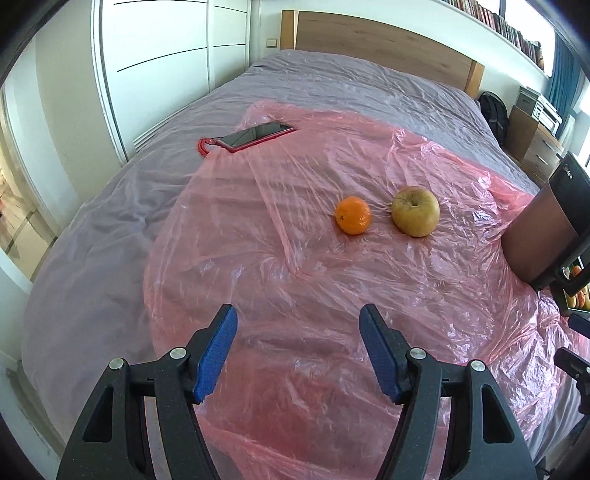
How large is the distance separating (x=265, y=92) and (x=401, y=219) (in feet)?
2.046

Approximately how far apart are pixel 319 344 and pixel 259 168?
25.2cm

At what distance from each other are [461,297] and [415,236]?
0.100 meters

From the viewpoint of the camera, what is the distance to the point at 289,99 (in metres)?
0.564

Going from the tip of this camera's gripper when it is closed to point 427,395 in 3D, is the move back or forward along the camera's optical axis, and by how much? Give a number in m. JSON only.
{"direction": "back", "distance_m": 0.081}

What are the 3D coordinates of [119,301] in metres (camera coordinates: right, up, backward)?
(-0.197, -0.058, -0.191)

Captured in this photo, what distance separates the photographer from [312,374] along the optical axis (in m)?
0.162

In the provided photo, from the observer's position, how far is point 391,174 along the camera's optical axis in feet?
1.072

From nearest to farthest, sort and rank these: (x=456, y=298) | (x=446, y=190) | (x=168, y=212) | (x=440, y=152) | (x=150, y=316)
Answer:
(x=150, y=316)
(x=456, y=298)
(x=168, y=212)
(x=446, y=190)
(x=440, y=152)

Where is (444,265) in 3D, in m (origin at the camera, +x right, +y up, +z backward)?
(0.185, -0.020, -0.238)

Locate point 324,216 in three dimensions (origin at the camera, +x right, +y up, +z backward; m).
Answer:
(0.035, 0.040, -0.275)

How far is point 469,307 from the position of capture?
0.664 ft

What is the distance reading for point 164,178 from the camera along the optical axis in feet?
1.005

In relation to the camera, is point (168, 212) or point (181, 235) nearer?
point (181, 235)

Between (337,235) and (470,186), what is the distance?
1.060ft

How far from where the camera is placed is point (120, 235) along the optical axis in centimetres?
24.1

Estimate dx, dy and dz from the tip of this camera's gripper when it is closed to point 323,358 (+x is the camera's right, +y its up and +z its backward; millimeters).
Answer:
(23, -55, -41)

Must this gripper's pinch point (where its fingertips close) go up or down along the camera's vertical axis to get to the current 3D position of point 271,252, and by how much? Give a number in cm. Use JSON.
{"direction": "up", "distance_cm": 3.2}

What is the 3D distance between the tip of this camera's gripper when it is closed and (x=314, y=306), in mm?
75

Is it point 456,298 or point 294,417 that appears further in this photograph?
point 456,298

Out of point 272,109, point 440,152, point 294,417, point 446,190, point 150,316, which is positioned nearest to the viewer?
point 294,417

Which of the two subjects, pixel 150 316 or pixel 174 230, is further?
pixel 174 230

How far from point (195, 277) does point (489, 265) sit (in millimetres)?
389

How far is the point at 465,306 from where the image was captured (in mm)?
203

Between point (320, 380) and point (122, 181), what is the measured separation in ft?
1.386

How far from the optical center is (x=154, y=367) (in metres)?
0.061

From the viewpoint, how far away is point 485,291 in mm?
217
